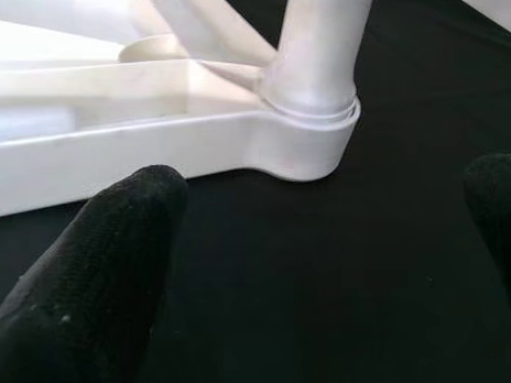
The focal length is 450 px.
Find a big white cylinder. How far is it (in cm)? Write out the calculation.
Pixel: (307, 81)
Edges: (286, 9), (364, 24)
Size in pixels = sqrt((364 - 286)^2 + (24 - 9)^2) = 79 px
True size ≈ 3.6 cm
Depth = focal length * true size / size in pixels = 450 * 3.6 / 79 = 20.5 cm
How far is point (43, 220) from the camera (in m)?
0.186
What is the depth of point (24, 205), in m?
0.183
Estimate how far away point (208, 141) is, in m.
0.214
